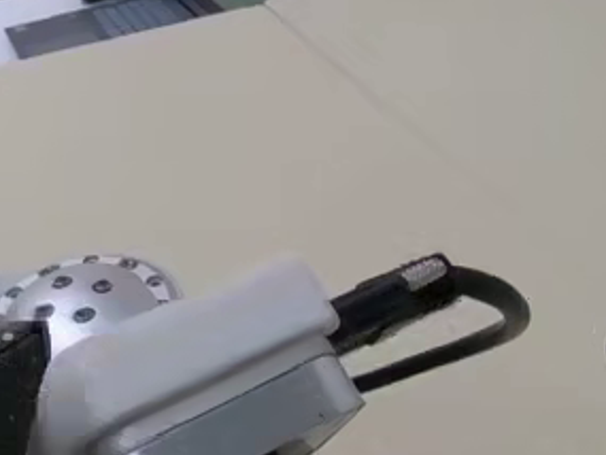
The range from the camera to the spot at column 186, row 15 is 1133 mm.
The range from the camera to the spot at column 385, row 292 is 148 mm.
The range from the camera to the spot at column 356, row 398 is 131 mm.
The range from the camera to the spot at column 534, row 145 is 549 mm.
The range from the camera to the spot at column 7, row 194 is 524 mm.
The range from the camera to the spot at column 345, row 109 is 596 mm.
